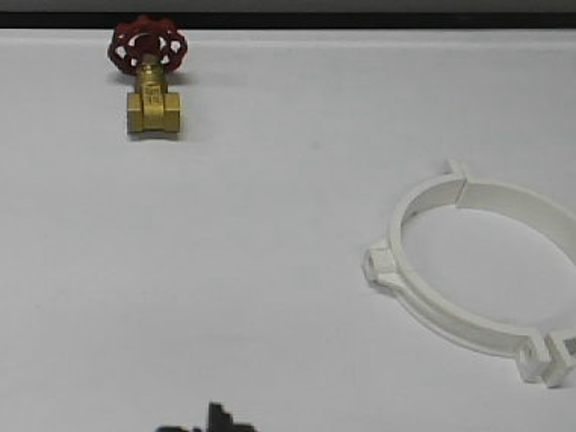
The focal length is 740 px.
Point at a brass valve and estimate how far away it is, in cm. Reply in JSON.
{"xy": [148, 47], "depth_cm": 49.3}
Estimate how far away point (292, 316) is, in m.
0.401
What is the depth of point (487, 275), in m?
0.428
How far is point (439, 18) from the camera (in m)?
0.591
